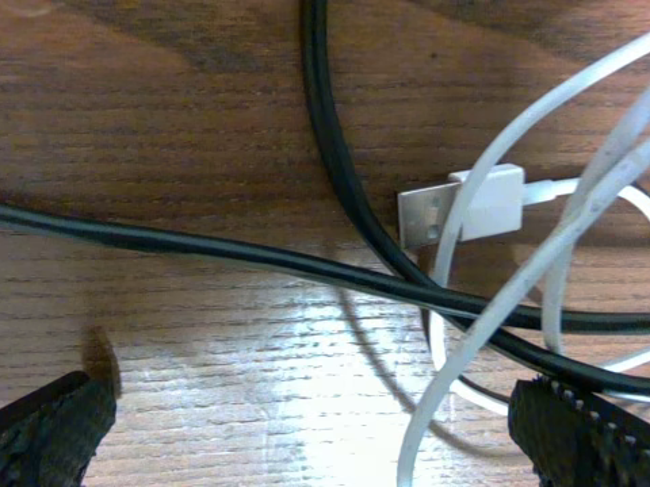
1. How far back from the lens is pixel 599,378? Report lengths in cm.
The camera is 9 cm from pixel 599,378.
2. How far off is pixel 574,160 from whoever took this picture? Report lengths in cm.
It's 10 cm away.
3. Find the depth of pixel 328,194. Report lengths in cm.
It's about 9 cm away.
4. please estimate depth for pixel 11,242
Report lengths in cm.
About 8 cm from the camera.
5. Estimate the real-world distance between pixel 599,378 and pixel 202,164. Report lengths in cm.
Around 9 cm, point to point.
